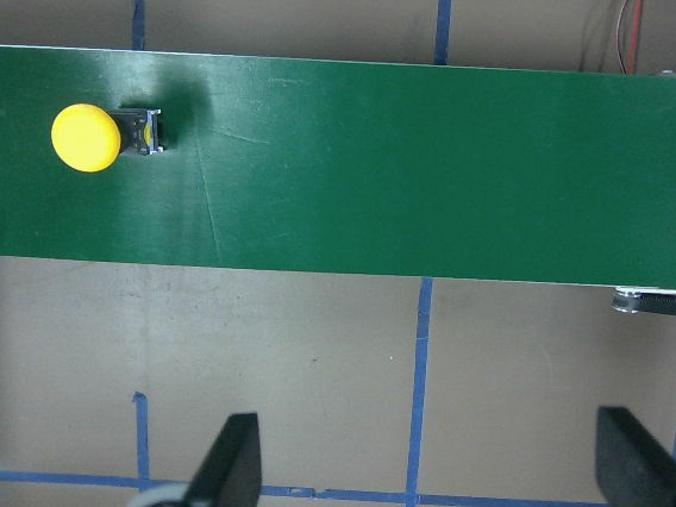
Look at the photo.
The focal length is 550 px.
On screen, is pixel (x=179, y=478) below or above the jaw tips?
below
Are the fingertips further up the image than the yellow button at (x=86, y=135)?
no
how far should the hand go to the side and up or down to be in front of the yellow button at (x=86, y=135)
7.6 inches to the left, 3.5 inches up
